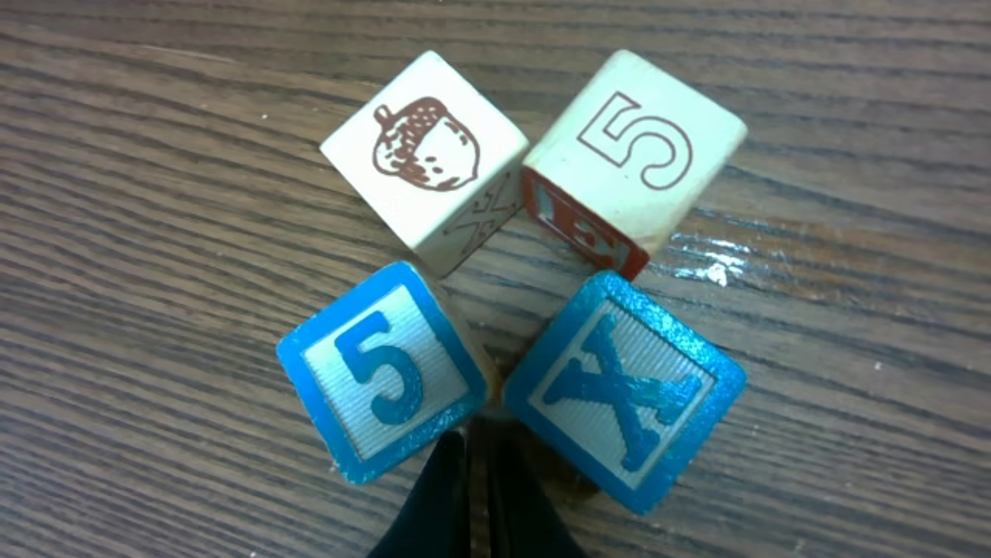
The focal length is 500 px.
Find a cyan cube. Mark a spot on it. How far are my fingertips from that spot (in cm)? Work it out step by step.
Where the fingertips would meet: pixel (489, 461), depth: about 9.5 cm
Cyan cube: pixel (624, 388), depth: about 8.4 cm
Forward = object depth - fingertip depth = 8.4 - 9.5 = -1.1 cm
Right of the fingertips: about 2.3 cm
Down from the fingertips: about -1.6 cm
Straight-line distance = sqrt(forward^2 + right^2 + down^2) = sqrt((-1.1)^2 + 2.3^2 + (-1.6)^2) = 3.0 cm
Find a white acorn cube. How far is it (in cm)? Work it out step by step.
Pixel: (428, 148)
Opposite edges: (379, 213), (495, 108)
Size in the image = sqrt((495 - 379)^2 + (213 - 108)^2) = 156 px
Physical size: about 3.0 cm
Depth = focal length * physical size / size in the image = 500 * 3.0 / 156 = 9.6 cm
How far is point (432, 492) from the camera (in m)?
0.072
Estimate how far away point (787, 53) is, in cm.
12.4
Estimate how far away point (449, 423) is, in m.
0.086
